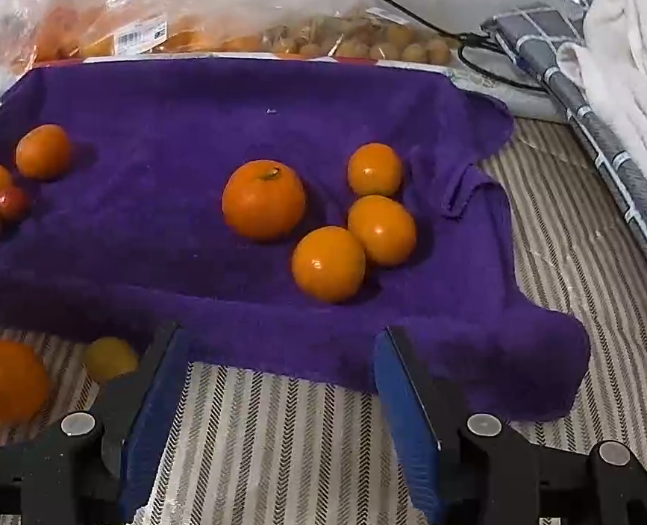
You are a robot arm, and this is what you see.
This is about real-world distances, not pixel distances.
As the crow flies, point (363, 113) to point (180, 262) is 16.1cm.
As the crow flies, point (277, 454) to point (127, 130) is 24.6cm.
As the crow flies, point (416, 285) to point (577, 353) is 8.5cm.
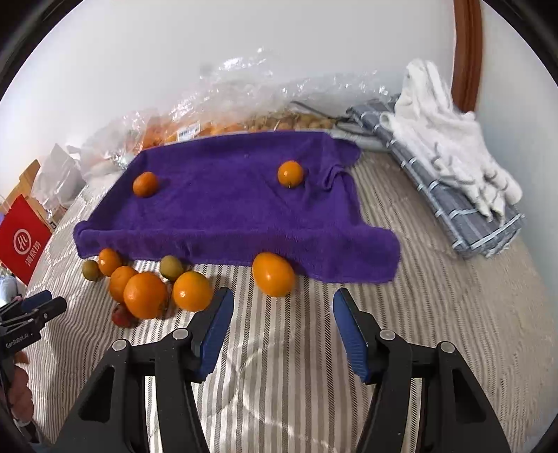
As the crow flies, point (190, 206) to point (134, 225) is 8.4cm.
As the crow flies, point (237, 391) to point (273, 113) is 40.3cm.
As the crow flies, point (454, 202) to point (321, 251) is 17.9cm.
